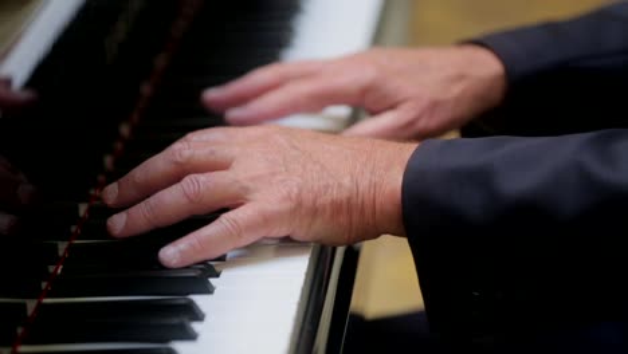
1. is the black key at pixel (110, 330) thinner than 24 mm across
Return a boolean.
True
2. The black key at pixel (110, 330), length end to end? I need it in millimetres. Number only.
90
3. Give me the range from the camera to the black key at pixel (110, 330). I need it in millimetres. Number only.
663
